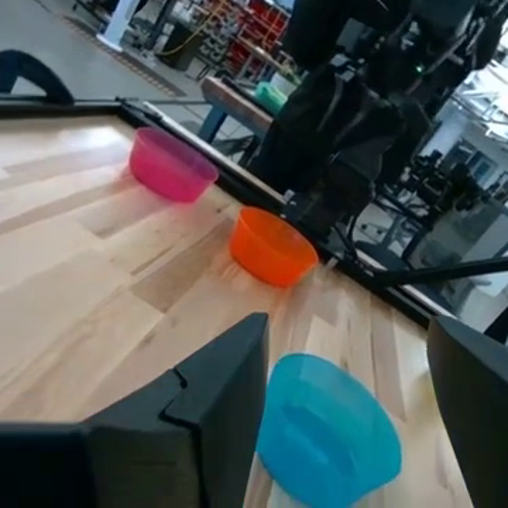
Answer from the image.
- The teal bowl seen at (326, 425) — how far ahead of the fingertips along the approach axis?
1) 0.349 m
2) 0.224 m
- 2)
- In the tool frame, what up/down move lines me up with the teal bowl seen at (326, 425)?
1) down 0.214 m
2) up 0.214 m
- 1)
